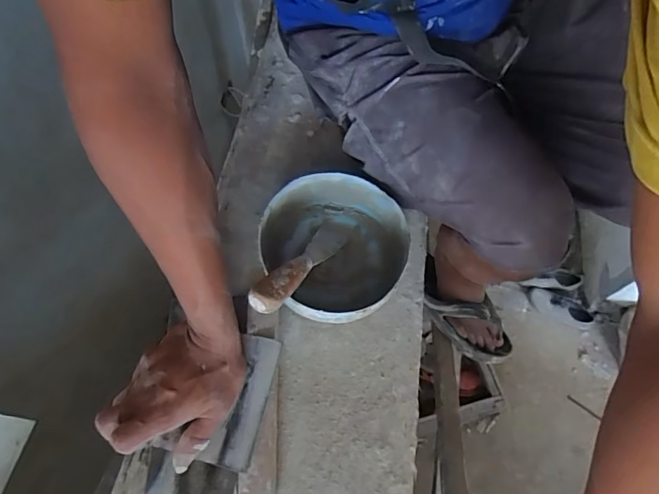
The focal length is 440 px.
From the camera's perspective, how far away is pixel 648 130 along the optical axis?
0.653 ft

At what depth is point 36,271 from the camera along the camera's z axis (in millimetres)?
884

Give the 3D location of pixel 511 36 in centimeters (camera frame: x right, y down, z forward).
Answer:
(20.1, -23.3, 48.3)

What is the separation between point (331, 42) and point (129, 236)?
32.03 inches

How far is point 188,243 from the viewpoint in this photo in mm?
356

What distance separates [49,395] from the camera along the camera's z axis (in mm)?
1005

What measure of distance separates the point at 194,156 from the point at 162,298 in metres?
1.039

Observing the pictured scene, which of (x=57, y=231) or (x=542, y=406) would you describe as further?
(x=542, y=406)

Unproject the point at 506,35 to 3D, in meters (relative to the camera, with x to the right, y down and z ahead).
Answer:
(0.196, -0.235, 0.484)

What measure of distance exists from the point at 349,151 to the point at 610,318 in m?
1.812

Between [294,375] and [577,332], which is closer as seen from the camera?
[294,375]

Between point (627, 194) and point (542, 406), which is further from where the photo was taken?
point (542, 406)

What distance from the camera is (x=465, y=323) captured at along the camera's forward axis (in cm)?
81.7

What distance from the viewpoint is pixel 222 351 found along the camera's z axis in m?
0.403

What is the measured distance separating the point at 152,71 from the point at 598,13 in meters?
0.456

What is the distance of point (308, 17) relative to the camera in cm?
50.8

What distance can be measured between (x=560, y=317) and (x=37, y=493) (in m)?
1.831

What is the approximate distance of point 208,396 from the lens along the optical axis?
385mm

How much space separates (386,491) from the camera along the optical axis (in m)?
0.405

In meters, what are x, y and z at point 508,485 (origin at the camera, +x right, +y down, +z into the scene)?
(0.625, 0.836, 1.529)

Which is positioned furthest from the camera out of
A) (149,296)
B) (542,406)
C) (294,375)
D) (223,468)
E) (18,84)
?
(542,406)

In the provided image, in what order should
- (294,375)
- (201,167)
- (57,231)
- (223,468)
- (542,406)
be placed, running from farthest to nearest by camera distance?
1. (542,406)
2. (57,231)
3. (294,375)
4. (223,468)
5. (201,167)

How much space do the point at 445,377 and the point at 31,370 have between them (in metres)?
0.857
